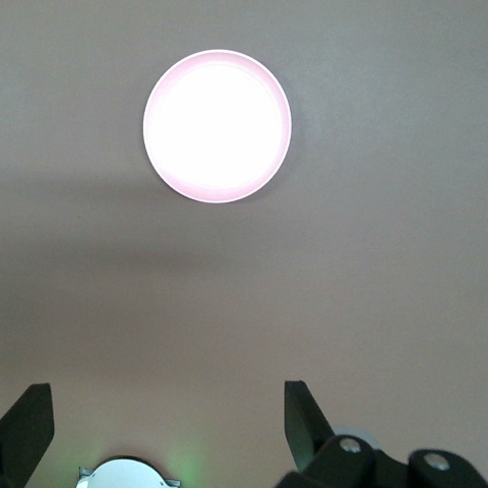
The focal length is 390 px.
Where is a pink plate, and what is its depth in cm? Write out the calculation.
Position in the image: (218, 116)
Edge pixels: (163, 180), (270, 73)
Size in the image = √((270 − 163)² + (180 − 73)²) = 151 px
True size ≈ 19.7 cm
Depth = focal length × true size / size in the image = 390 × 19.7 / 151 = 50.9 cm
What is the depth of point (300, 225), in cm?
57.3
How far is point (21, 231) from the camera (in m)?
0.604
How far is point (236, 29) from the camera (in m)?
0.511
